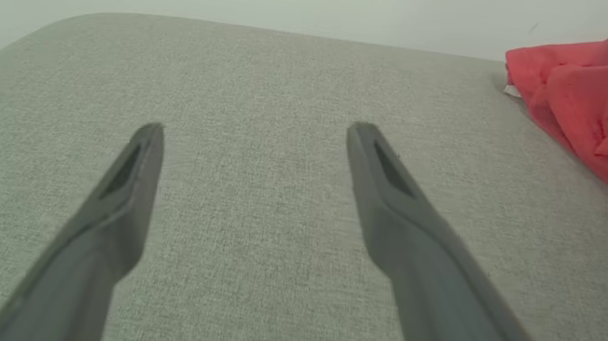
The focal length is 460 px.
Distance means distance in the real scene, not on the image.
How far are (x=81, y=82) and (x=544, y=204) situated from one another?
1.126ft

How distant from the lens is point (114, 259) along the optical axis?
80mm

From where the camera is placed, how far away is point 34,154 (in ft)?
0.895

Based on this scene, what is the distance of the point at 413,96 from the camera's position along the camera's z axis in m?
0.383

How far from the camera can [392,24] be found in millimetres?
641

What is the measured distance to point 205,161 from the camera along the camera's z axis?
28.4cm

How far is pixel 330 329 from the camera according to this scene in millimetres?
219

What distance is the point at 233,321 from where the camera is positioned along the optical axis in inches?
8.44

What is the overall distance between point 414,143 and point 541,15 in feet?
1.418

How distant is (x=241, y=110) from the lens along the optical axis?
1.090ft

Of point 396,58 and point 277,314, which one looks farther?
point 396,58

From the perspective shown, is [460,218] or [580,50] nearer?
[460,218]

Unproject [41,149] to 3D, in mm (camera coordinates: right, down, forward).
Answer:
(-170, -13, 278)

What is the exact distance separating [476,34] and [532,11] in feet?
0.246

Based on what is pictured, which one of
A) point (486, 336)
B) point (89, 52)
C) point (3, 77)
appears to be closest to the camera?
point (486, 336)

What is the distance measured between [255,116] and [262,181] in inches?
2.70

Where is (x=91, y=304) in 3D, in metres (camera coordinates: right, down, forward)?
(-0.034, 0.021, 0.071)

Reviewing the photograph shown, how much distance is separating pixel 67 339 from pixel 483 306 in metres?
0.060

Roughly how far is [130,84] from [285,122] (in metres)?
0.135

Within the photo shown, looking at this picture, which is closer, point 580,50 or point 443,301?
point 443,301

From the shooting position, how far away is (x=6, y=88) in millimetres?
338

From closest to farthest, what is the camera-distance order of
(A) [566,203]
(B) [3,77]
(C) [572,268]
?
(C) [572,268] → (A) [566,203] → (B) [3,77]

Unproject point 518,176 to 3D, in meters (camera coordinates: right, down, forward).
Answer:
(0.138, 0.003, 0.313)
